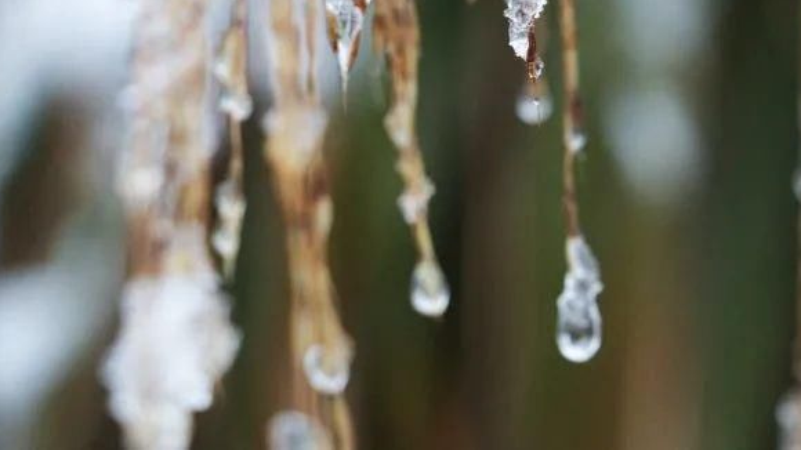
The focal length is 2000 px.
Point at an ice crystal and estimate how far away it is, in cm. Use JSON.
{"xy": [579, 304], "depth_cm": 18.3}
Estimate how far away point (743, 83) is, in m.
0.264
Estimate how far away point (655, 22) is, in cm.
26.1
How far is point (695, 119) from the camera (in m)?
0.262
